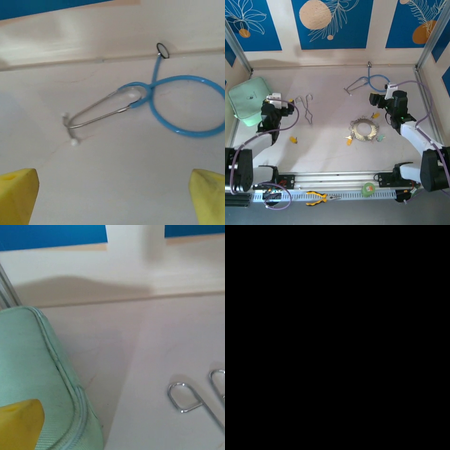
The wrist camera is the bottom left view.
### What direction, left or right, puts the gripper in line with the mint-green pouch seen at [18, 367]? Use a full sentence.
With the gripper as reference, the mint-green pouch seen at [18, 367] sits to the left.

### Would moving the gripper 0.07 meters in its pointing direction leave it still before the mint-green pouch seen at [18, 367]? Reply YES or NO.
YES

